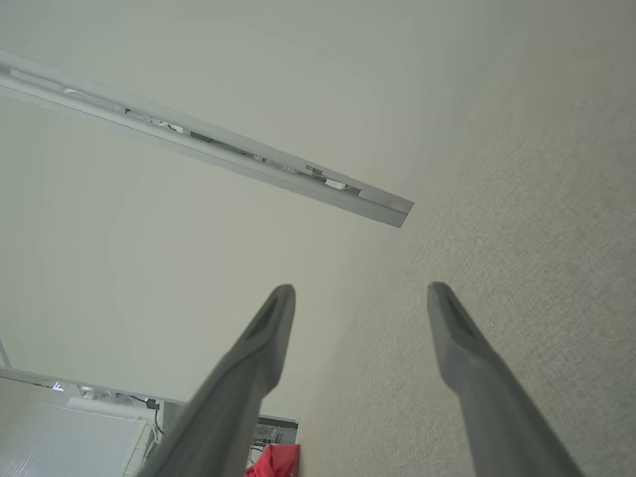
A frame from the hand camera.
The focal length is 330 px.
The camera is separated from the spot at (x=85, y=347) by 1078 millimeters.
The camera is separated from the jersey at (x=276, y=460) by 531 millimeters.
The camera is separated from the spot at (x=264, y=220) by 781 millimeters.
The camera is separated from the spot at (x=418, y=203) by 398 millimeters.
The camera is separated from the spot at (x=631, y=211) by 130 millimeters.
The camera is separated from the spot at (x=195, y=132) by 701 millimeters.
